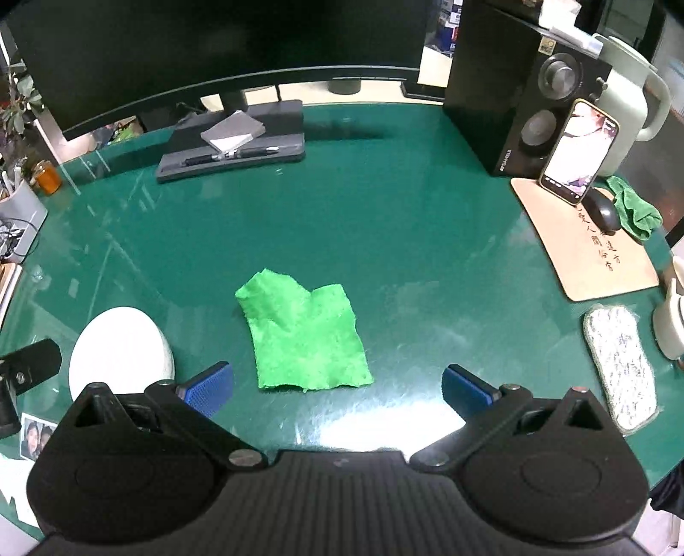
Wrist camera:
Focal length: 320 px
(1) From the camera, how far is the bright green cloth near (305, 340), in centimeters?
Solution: About 26.9 centimeters.
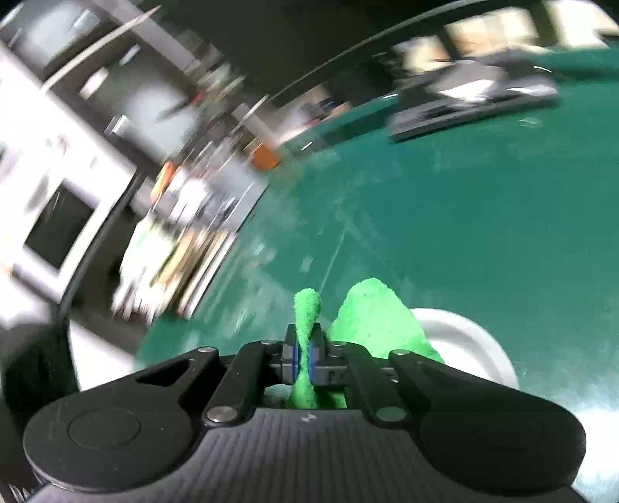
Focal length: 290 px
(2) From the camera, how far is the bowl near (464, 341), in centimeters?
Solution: About 15.0 centimeters.
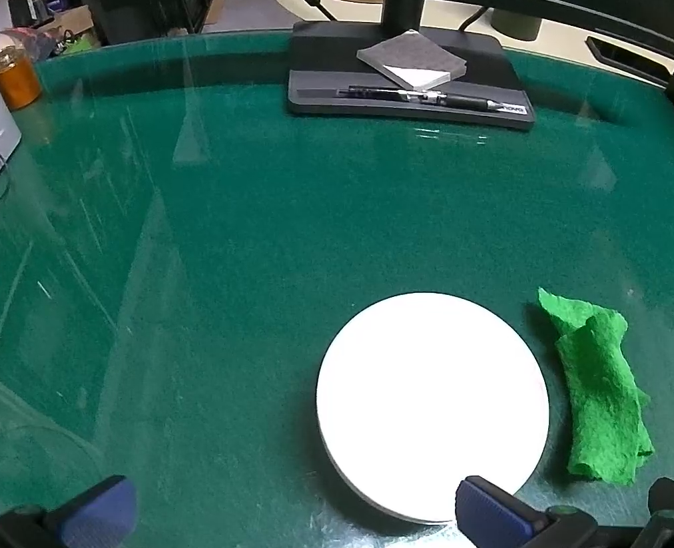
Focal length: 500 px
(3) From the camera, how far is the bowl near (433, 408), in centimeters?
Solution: About 20.7 centimeters.
